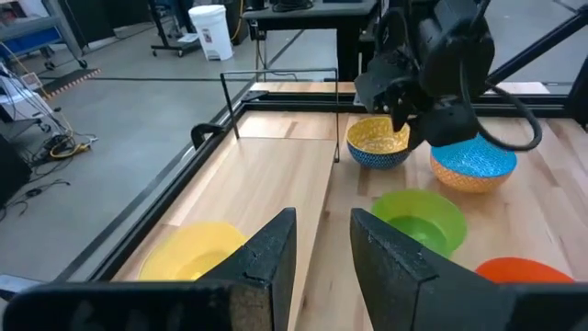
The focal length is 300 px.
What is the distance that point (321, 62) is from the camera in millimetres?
3209

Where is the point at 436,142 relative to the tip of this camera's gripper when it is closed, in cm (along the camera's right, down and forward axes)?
(15.5, -4.9, 24.1)

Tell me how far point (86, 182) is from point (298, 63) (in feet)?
7.480

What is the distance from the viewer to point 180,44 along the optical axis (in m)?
4.165

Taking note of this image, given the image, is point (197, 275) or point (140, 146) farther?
point (140, 146)

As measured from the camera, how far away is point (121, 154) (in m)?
2.317

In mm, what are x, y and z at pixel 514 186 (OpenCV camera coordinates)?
(349, 28, 472)

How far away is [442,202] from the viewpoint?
1.348ft

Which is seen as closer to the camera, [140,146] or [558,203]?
[558,203]

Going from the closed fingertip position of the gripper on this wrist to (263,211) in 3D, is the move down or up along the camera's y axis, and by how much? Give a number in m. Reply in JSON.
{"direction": "down", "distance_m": 0.043}

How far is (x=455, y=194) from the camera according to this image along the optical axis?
47.2 centimetres

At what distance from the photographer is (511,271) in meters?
0.326

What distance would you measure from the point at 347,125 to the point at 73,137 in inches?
109.60

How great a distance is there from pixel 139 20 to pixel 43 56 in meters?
1.512

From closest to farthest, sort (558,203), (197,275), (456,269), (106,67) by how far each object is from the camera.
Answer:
1. (456,269)
2. (197,275)
3. (558,203)
4. (106,67)

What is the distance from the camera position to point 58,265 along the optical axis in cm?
152.7

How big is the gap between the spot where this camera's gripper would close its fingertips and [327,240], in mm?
335

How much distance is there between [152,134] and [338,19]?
2071 millimetres

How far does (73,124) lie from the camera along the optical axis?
9.298 ft

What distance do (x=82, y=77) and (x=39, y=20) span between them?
0.771 m

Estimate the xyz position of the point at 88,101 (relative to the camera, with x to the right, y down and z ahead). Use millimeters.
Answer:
(-2293, -737, 3250)

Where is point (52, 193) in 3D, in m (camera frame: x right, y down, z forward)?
(-1.673, 0.172, 2.021)

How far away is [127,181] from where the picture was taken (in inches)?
80.14

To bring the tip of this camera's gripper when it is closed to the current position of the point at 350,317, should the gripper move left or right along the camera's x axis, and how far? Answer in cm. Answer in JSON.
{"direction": "right", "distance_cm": 5.2}

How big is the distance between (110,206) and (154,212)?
5.406 ft

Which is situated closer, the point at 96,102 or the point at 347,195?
the point at 347,195

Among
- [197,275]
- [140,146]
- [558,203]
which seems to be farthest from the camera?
[140,146]
